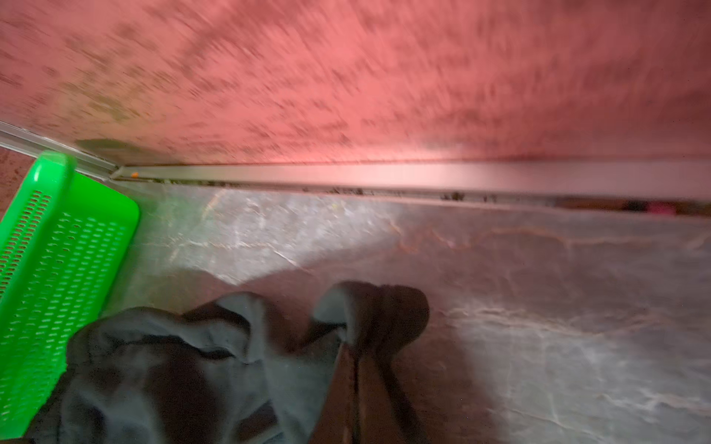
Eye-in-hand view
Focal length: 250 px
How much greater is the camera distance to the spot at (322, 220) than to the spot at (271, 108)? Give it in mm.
It's 46 mm deeper.

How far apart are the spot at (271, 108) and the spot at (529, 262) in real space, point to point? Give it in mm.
About 177 mm, straight-line.

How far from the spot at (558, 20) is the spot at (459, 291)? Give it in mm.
122 mm

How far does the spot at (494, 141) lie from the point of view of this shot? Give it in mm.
Roughly 145 mm.

